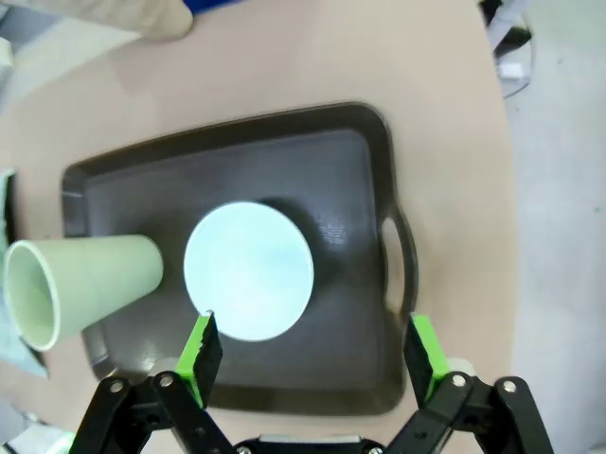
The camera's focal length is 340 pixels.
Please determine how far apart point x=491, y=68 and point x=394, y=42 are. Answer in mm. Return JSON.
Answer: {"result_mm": 98}
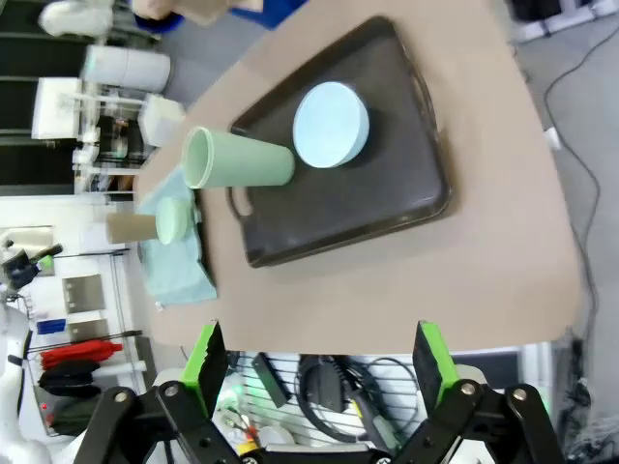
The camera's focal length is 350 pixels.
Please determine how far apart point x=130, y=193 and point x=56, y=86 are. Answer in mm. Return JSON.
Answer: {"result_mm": 1571}
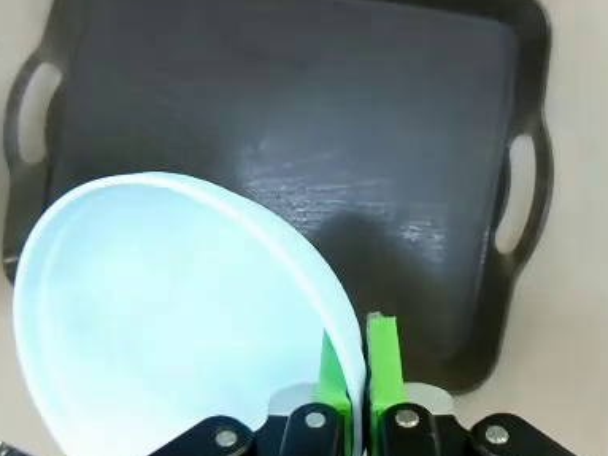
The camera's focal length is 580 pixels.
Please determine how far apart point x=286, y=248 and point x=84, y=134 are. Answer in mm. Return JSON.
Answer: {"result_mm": 367}
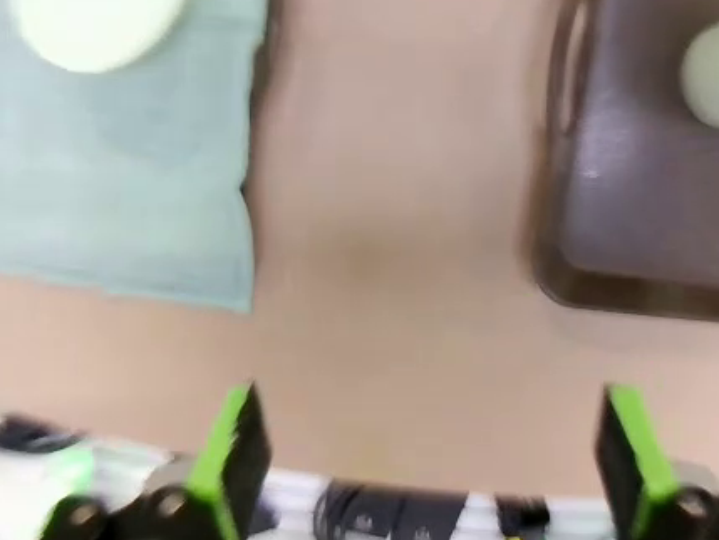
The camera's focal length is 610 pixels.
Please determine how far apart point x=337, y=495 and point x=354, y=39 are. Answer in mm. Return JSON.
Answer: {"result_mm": 434}
